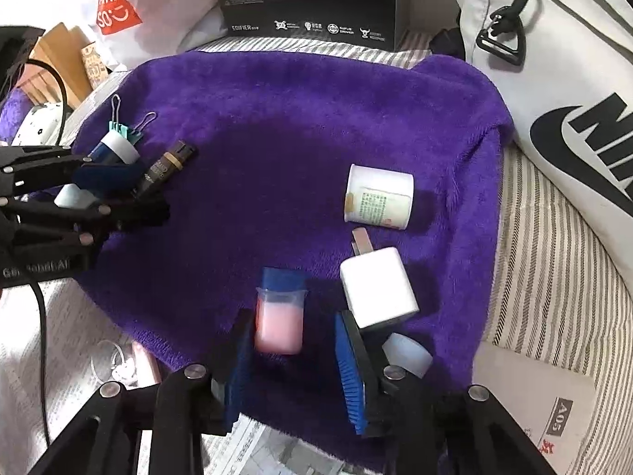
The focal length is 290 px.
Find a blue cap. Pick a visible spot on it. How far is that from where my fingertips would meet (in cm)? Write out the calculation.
Where the fingertips would meet: at (297, 324), depth ≈ 12.9 cm
Blue cap: at (277, 280), depth ≈ 10.8 cm
Ahead = object depth − fingertip depth = 10.8 − 12.9 = -2.1 cm
Right of the fingertips ≈ -0.8 cm
Down from the fingertips ≈ -2.3 cm
Total distance = √(ahead² + right² + down²) = √((-2.1)² + (-0.8)² + (-2.3)²) = 3.2 cm
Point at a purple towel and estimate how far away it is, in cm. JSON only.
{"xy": [280, 127], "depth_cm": 18.9}
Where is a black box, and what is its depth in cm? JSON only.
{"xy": [357, 8], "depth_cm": 19.8}
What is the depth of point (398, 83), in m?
0.158
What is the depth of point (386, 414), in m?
0.064
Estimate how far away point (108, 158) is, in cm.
17.3
